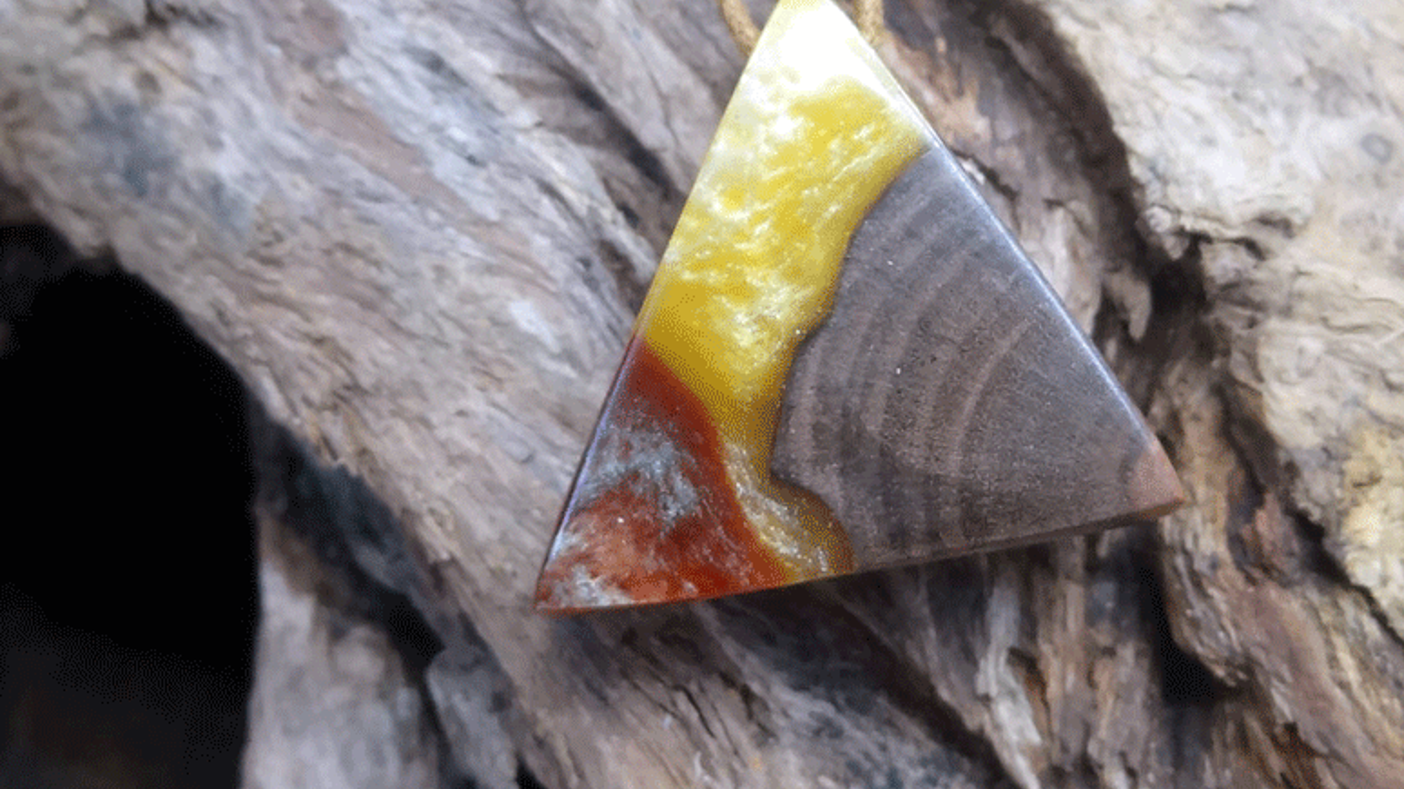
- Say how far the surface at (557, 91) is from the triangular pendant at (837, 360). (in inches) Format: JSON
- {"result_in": 1.1}
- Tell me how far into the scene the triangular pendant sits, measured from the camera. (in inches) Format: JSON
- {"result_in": 3.6}
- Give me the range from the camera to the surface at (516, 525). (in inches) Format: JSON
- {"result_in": 4.0}
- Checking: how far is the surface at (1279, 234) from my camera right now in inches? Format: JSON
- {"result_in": 3.6}
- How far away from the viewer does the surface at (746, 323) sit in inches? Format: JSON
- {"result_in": 3.7}
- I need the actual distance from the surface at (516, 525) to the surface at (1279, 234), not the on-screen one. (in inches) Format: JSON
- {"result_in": 2.0}
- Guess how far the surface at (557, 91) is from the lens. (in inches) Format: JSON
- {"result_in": 4.1}
